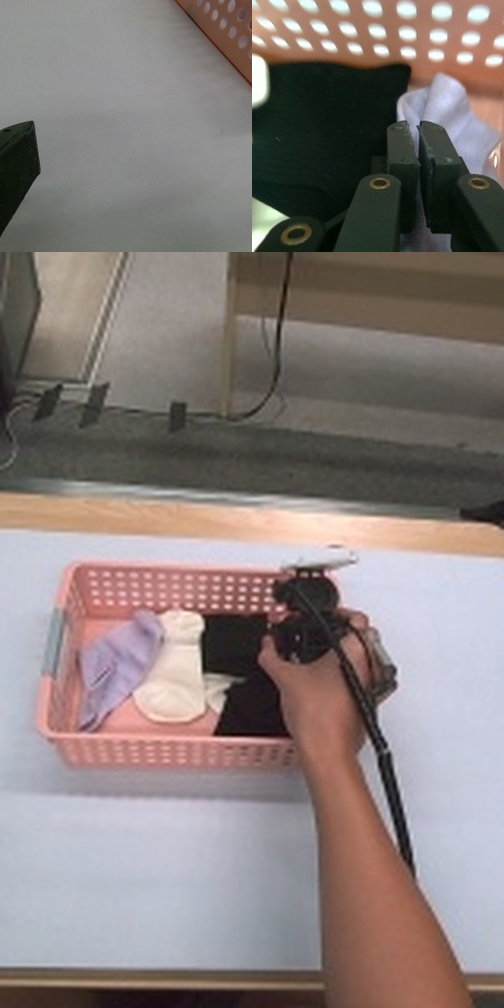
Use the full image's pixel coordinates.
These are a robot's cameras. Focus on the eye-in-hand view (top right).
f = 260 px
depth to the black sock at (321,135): 13 cm
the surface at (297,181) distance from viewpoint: 12 cm
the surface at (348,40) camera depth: 14 cm
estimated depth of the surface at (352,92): 14 cm
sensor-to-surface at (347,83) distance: 14 cm
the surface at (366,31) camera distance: 13 cm
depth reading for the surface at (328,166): 12 cm
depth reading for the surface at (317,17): 13 cm
